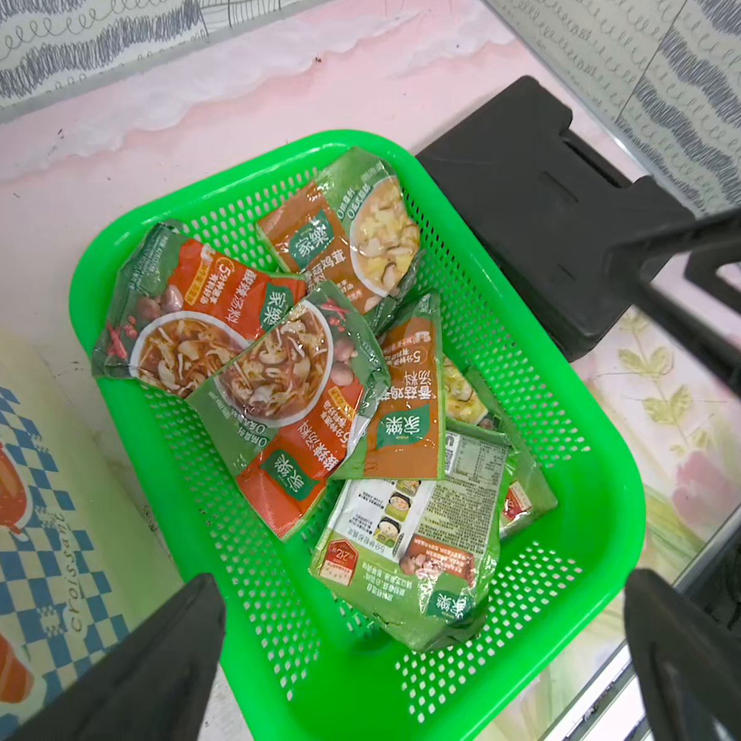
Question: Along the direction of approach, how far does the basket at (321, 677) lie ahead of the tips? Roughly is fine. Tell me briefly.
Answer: It's 0.09 m.

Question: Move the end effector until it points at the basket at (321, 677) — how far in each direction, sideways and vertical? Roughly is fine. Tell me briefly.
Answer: Translate 0.06 m to the left and 0.20 m down.

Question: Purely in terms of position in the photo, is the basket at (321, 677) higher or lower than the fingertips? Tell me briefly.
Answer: In the photo, the basket at (321, 677) appears lower than the fingertips.

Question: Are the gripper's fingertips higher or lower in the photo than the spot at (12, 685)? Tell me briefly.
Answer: The gripper's fingertips are higher in the photo.

